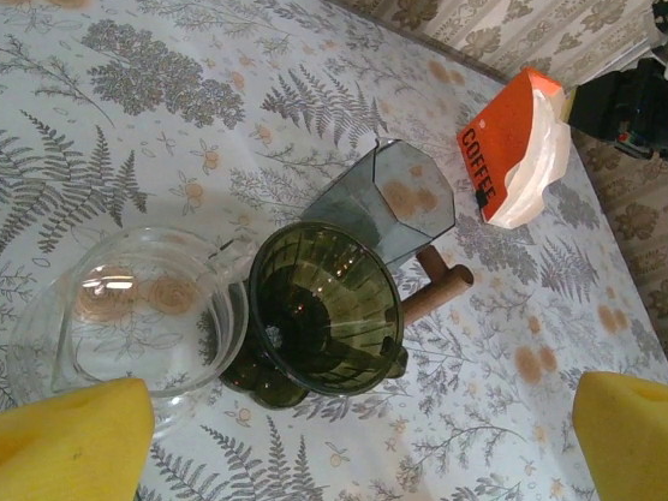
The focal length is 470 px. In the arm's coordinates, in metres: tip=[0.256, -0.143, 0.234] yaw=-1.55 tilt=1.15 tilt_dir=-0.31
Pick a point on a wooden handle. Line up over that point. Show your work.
Wooden handle: at (452, 281)
Where the gripper would land: (116, 483)
Offset right in the image ≈ 0.176 m
Offset up in the image ≈ 0.131 m
Image right, in the arm's axes = (cos(yaw), sin(yaw)) = (cos(-1.55), sin(-1.55)) = (0.021, -1.000)
Image up, in the arm's axes = (-sin(yaw), cos(yaw)) = (1.000, 0.021)
Move = offset right × image right + offset up × image up = 0.176 × (0.021, -1.000) + 0.131 × (1.000, 0.021) = (0.135, -0.173) m
Goal = tip + move = (0.256, -0.143) + (0.135, -0.173) = (0.391, -0.316) m
Length of the move = √(0.135² + (-0.173)²) = 0.219 m
Lined up before moving (within 0.02 m)? 0.219 ≥ 0.02, so no
